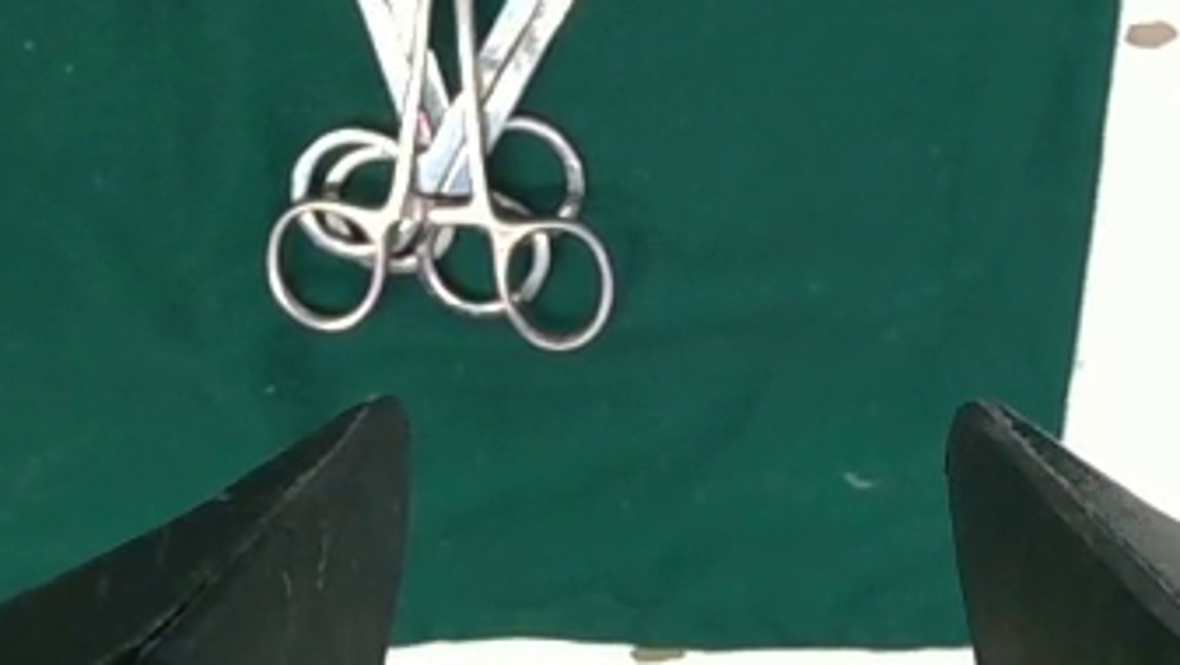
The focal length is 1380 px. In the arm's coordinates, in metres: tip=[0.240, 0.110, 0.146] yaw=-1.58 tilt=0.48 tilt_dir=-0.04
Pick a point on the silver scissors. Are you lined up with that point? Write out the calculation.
Silver scissors: pixel (407, 215)
Where the gripper would land: (671, 94)
Gap right in the image ~ -0.054 m
Gap up in the image ~ -0.024 m
Image right, in the arm's axes = (cos(yaw), sin(yaw)) = (cos(-1.58), sin(-1.58)) = (-0.009, -1.000)
Image up, in the arm's axes = (-sin(yaw), cos(yaw)) = (1.000, -0.009)
Move = gap right * image right + gap up * image up = -0.054 * (-0.009, -1.000) + (-0.024) * (1.000, -0.009) = (-0.024, 0.054) m
Target = tip + move = (0.240, 0.110) + (-0.024, 0.054) = (0.216, 0.164) m
Length of the move = sqrt((-0.024)**2 + 0.054**2) = 0.059 m
Lined up (within 0.02 m)? 0.059 >= 0.02, so no
